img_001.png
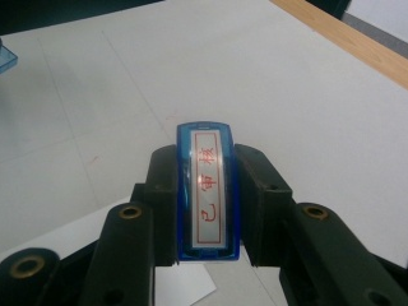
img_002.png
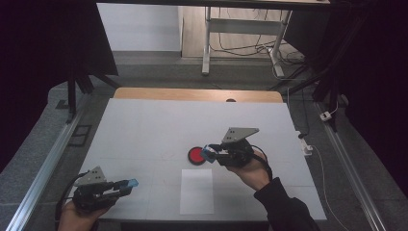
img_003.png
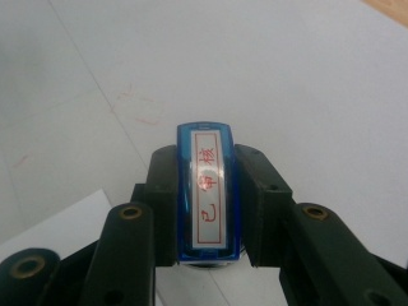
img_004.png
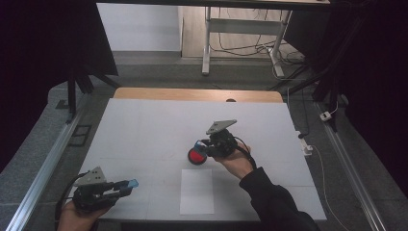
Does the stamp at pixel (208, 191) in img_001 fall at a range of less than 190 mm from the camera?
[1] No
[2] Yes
[2] Yes
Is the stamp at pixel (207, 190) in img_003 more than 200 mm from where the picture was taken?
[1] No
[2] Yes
[1] No
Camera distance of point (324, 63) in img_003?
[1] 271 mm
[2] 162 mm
[1] 271 mm
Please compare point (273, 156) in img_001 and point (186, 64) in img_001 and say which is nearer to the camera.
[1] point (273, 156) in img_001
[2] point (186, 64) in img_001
[1] point (273, 156) in img_001
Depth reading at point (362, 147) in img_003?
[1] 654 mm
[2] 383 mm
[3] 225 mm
[3] 225 mm
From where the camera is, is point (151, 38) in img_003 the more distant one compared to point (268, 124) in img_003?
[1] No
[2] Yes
[2] Yes
